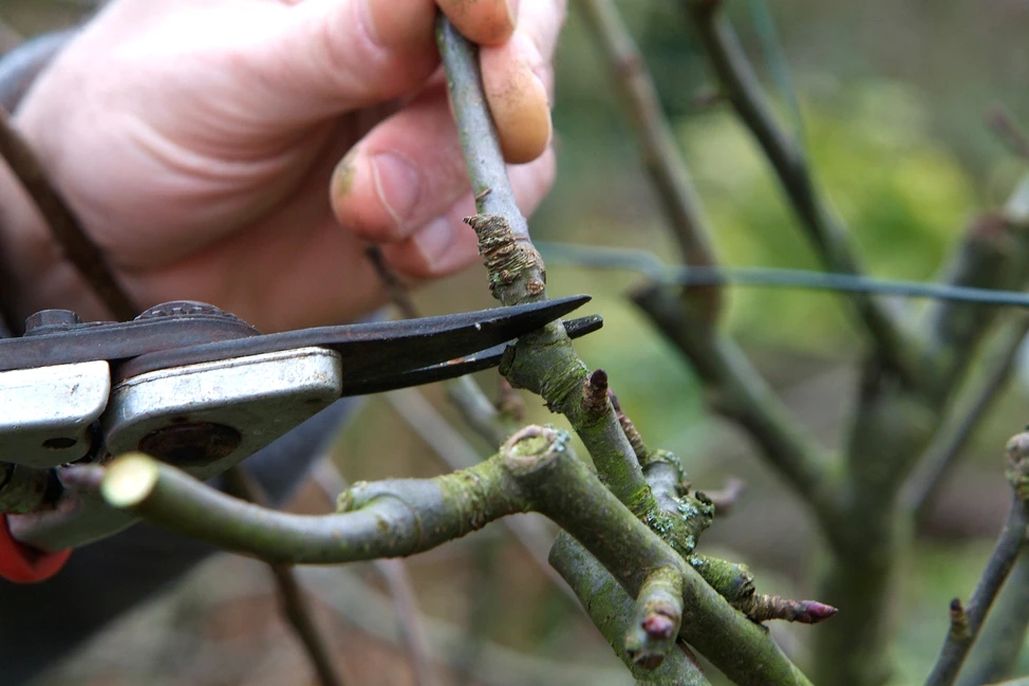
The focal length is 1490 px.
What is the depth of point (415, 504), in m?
0.214
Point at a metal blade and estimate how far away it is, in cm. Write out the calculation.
Pixel: (380, 339)
Edges: (120, 368), (590, 298)
Size in the image = √((590 − 120)² + (368 − 298)²) = 475 px
True size ≈ 8.0 cm
Depth = focal length × true size / size in the image = 1490 × 8.0 / 475 = 25.1 cm
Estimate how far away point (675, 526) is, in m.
0.239
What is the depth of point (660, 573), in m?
0.221
